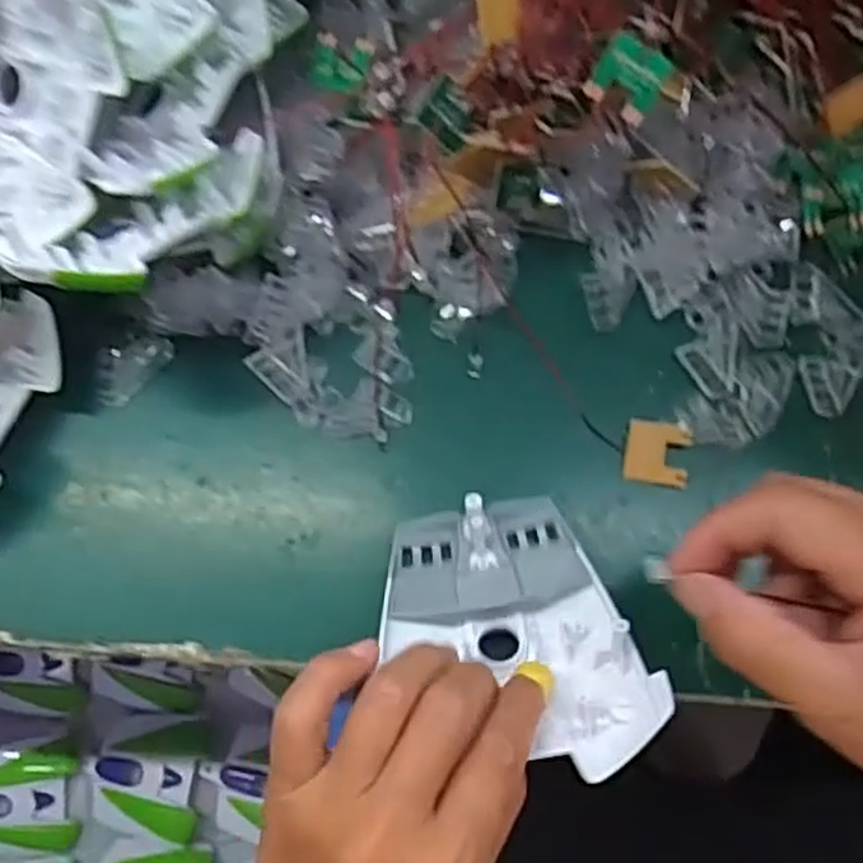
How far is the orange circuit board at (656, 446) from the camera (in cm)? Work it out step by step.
Edges: (626, 434), (691, 443)
Actual size ≈ 2.8 cm
Apparent size = sqrt((691 - 626)^2 + (443 - 434)^2) = 66 px
Focal length ≈ 860 px
Distance from the camera = focal length * actual size / apparent size = 860 * 2.8 / 66 = 36.5 cm
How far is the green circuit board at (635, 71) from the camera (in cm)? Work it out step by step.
Edges: (637, 35), (594, 101)
Actual size ≈ 3.0 cm
Apparent size = sqrt((637 - 594)^2 + (101 - 35)^2) = 79 px
Distance from the camera = focal length * actual size / apparent size = 860 * 3.0 / 79 = 32.7 cm
